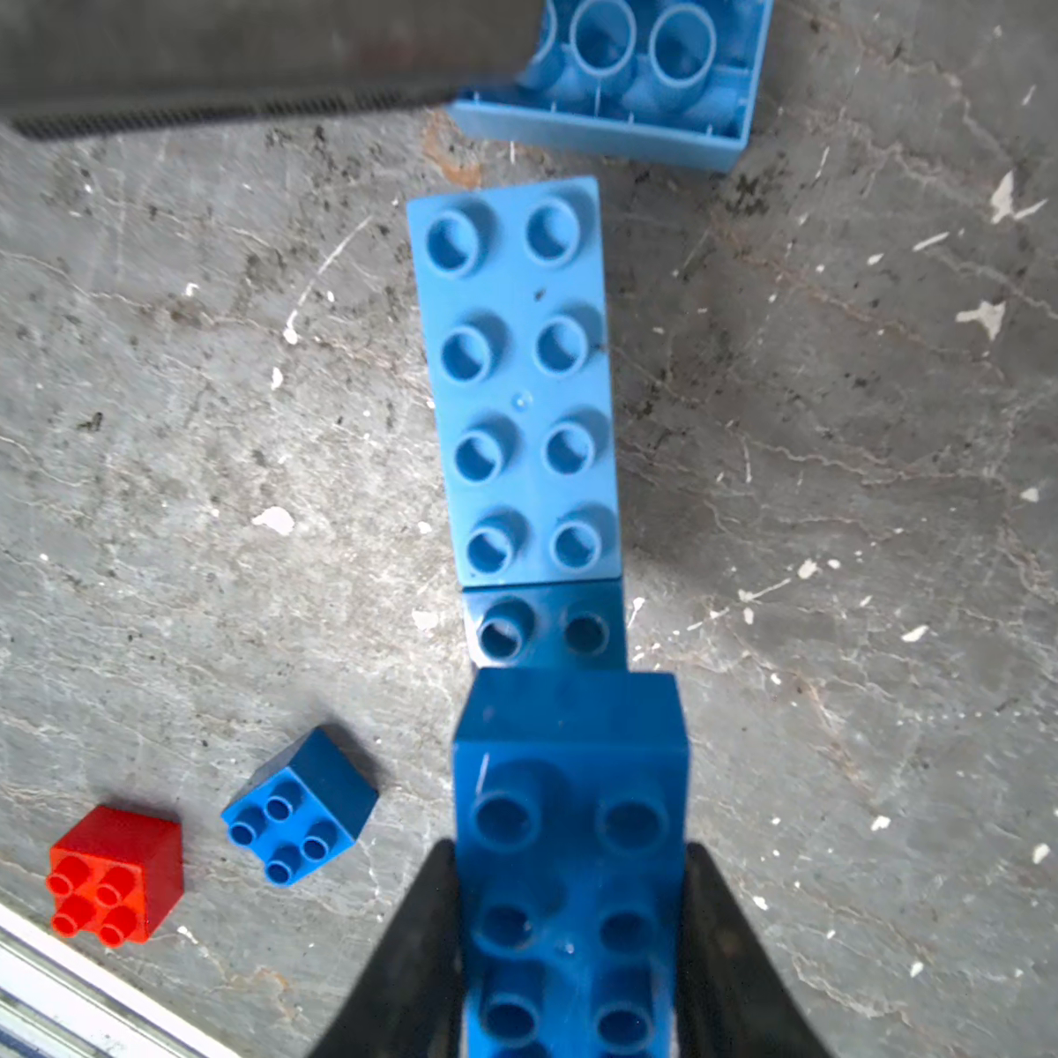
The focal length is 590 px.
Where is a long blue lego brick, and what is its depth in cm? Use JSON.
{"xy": [571, 755], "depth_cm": 8.0}
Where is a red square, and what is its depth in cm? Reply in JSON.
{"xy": [113, 879], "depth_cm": 19.2}
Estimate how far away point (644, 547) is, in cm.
17.1
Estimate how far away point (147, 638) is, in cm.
19.1
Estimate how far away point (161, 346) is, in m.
0.164
